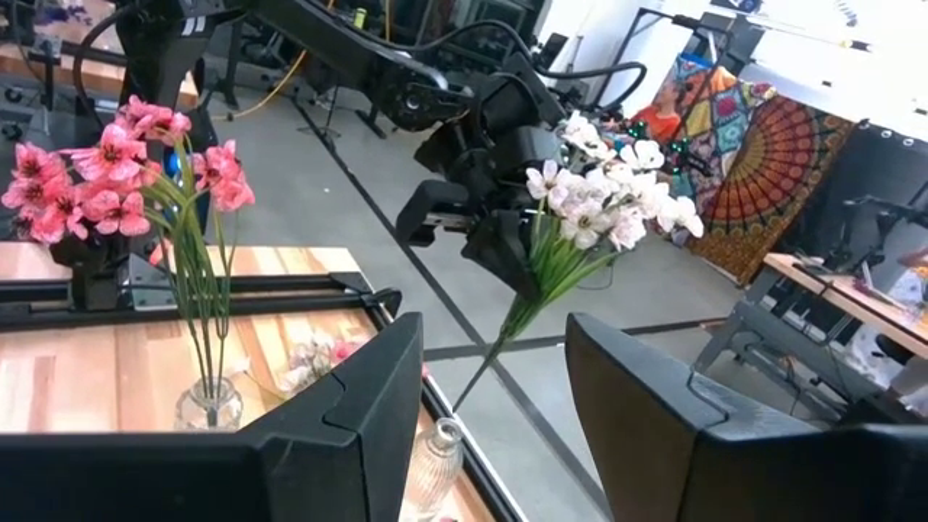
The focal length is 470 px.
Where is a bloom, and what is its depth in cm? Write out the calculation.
Position in the image: (110, 160)
Edges: (80, 173), (138, 141)
Size in the image = √((138 - 80)² + (173 - 141)²) = 66 px
Real size ≈ 4.0 cm
Distance from the camera = focal length × real size / size in the image = 470 × 4.0 / 66 = 28.5 cm
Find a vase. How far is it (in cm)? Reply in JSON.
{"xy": [205, 412], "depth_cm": 40.9}
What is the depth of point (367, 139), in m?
4.50
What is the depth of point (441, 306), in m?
2.51
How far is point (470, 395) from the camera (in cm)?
200.2
